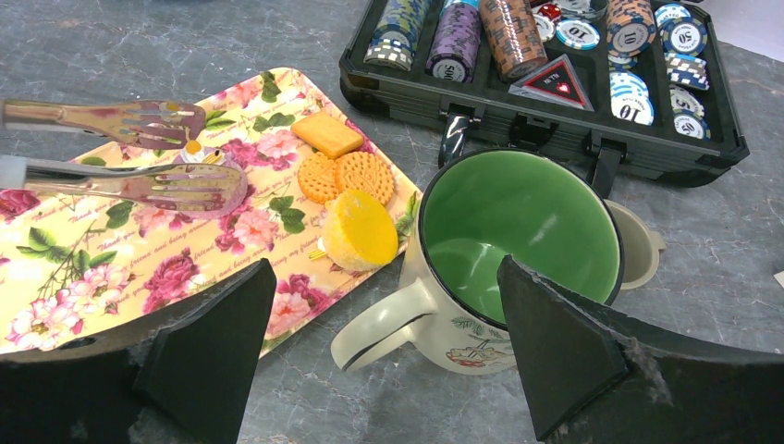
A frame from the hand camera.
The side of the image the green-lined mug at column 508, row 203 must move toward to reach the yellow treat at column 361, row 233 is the left.
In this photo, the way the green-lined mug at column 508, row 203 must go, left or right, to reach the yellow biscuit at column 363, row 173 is left.
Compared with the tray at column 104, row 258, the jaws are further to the right in the image.
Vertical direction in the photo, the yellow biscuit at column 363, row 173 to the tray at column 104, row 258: down.
